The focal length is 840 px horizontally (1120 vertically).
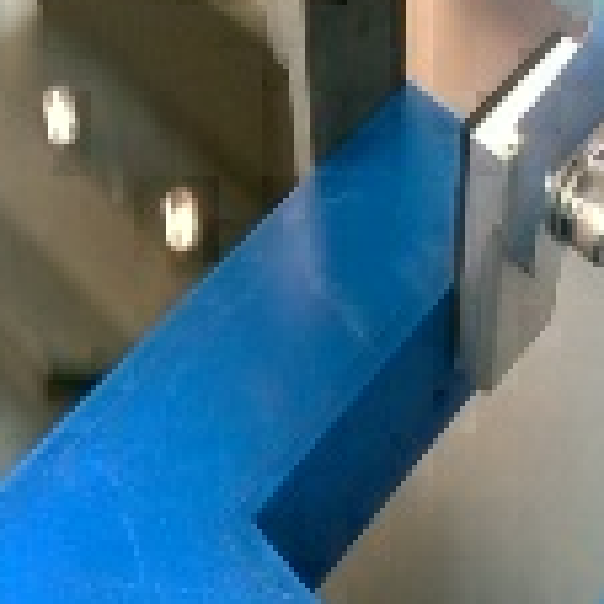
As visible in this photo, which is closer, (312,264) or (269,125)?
(312,264)

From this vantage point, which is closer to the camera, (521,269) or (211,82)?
(521,269)

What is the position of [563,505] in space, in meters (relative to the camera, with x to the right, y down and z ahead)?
(0.061, 0.035, 0.186)

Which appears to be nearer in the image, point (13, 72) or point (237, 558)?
point (237, 558)

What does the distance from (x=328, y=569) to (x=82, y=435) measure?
4.1cm

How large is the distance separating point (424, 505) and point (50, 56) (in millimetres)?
162

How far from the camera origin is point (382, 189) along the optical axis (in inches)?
5.67

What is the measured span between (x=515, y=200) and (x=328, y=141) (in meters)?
0.044

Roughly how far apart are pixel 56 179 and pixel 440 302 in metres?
0.148

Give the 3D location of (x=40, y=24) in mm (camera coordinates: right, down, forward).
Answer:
(-82, -65, 280)

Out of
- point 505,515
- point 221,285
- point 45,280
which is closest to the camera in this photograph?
point 221,285

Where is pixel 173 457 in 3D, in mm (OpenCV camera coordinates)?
(-18, 17, 120)

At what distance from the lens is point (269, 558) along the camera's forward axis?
4.39 inches

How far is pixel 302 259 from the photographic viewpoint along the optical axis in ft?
0.452

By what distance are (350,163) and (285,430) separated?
0.043m

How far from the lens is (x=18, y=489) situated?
0.118 meters

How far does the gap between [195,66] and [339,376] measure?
0.123 m

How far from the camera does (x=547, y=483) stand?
189 millimetres

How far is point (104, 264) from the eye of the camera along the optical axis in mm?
227

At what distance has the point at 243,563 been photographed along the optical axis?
4.38 inches

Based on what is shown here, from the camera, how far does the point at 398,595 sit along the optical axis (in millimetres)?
179

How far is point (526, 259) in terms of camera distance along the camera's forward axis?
0.120 metres

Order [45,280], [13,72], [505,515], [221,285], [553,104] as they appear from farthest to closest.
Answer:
[13,72], [45,280], [505,515], [221,285], [553,104]
